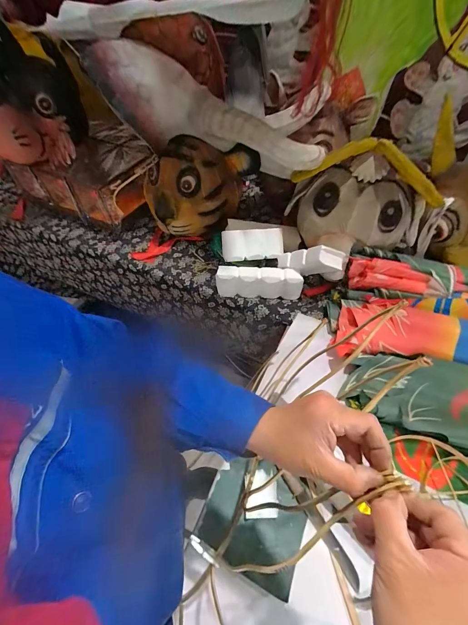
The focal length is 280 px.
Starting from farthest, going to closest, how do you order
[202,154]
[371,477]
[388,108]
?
[388,108] → [202,154] → [371,477]

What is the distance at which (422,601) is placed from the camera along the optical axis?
179 millimetres

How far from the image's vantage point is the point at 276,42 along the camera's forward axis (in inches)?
51.99

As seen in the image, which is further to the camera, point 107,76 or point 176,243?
point 176,243

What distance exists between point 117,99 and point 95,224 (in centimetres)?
56.4

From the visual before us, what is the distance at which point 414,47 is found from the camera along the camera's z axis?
3.250 feet

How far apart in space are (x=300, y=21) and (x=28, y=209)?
4.784 feet

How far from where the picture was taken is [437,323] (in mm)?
768

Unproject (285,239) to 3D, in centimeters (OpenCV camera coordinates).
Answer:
(19.5, -27.6, 107.3)

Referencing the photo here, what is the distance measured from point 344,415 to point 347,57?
133.0cm

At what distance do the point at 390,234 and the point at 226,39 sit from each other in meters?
1.26

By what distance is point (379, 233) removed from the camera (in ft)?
2.80

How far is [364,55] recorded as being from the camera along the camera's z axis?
1.04m

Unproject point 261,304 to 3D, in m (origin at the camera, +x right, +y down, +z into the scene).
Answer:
(0.092, -0.026, 0.937)

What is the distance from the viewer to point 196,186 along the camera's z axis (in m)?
0.98

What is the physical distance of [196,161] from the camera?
106.4 centimetres

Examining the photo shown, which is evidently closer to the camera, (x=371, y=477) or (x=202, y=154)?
(x=371, y=477)

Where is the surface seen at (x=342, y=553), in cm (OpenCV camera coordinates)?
(21.8, 48.1, 56.7)

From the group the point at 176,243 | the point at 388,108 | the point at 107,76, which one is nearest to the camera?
the point at 107,76

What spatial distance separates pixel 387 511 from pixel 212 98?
41.45 inches

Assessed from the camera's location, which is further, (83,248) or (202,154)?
(83,248)

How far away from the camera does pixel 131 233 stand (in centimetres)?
121.9

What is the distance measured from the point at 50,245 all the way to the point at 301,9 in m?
1.39
